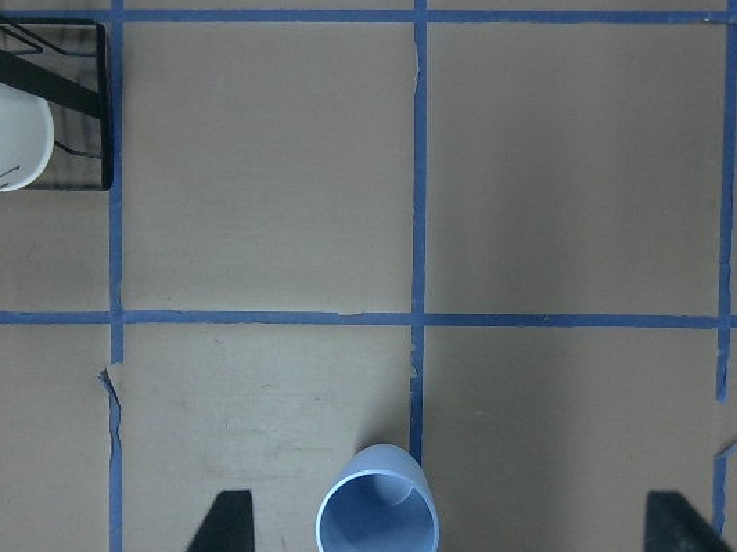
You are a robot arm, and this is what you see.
**Tell me how far into the scene the cup at (378,538) sits, measured from the camera. Answer in a sentence.**
The z-distance from the camera to the cup at (378,538) is 46.7 cm.

**Tell me how far into the scene the point at (522,234) sits, measured from the camera. Answer in a sentence.**
The z-distance from the camera to the point at (522,234) is 50.4 cm.

**Tell me how far into the scene the point at (558,165) sits, measured from the camera. Answer in a sentence.**
The z-distance from the camera to the point at (558,165) is 50.0 cm.

**Tell me how far into the scene the point at (82,327) sits, measured from the camera. Answer in a sentence.**
The z-distance from the camera to the point at (82,327) is 52.8 cm.

**Tell me how far into the scene the point at (32,543) sits, measured from the camera. Answer in a sentence.**
The z-distance from the camera to the point at (32,543) is 53.5 cm.

**Tell me how far into the scene the point at (79,26) sits, measured from the camera. Answer in a sentence.**
The z-distance from the camera to the point at (79,26) is 51.7 cm.

